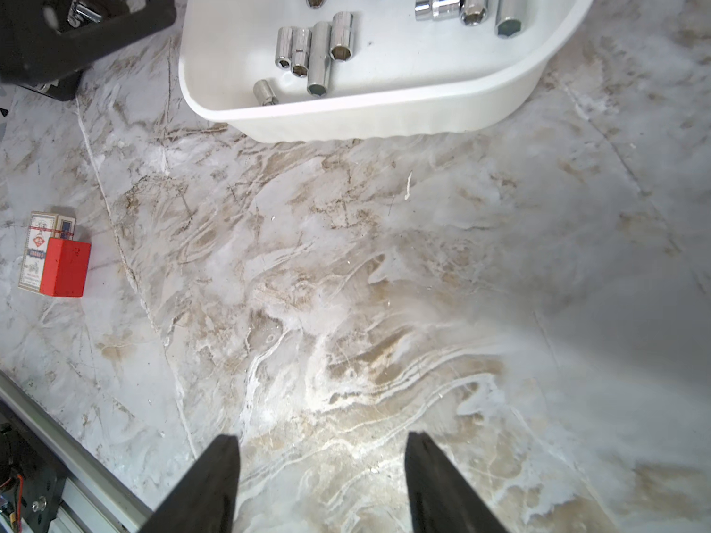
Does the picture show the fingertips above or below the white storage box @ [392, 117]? below
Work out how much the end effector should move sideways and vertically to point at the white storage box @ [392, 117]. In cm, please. 3.8 centimeters to the right; 7.9 centimeters up
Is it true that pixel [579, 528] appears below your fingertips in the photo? yes
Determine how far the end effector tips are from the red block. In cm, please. 38.1 centimeters
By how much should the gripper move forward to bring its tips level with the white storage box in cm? 14.0 centimeters
